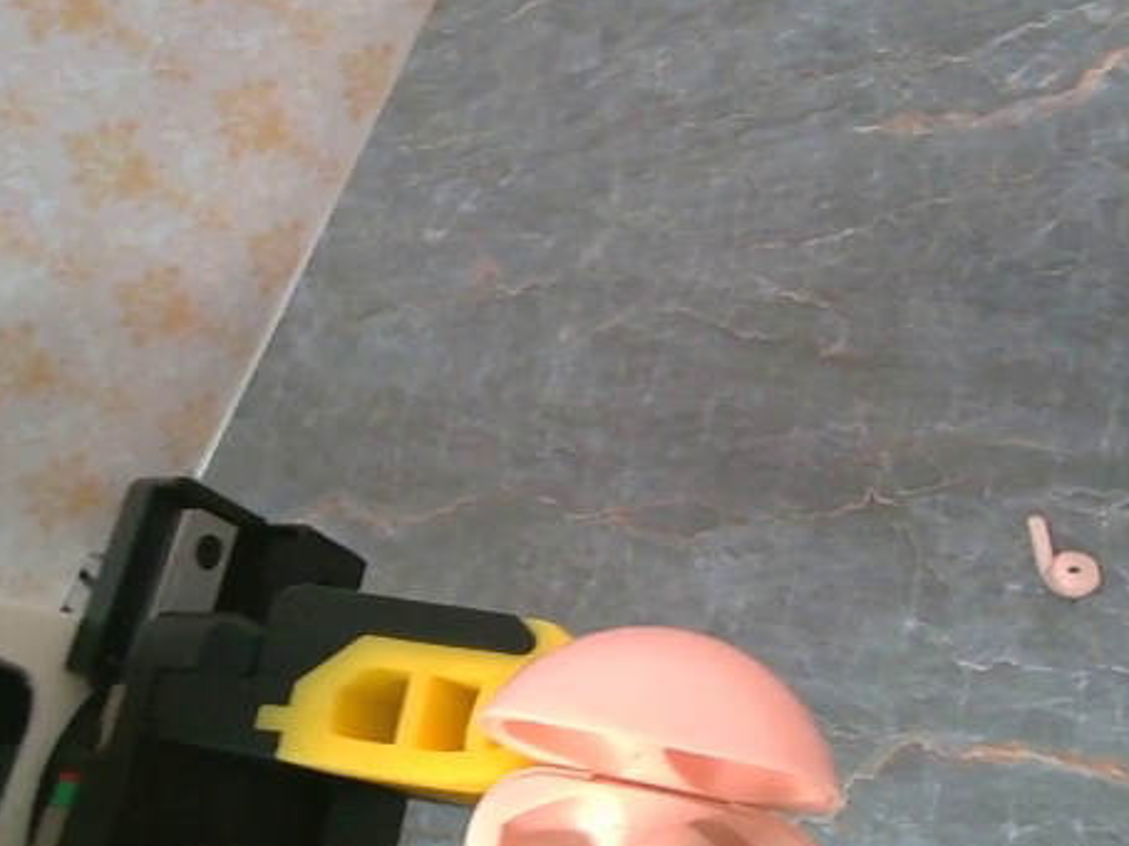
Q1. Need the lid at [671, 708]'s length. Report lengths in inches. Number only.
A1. 1.5

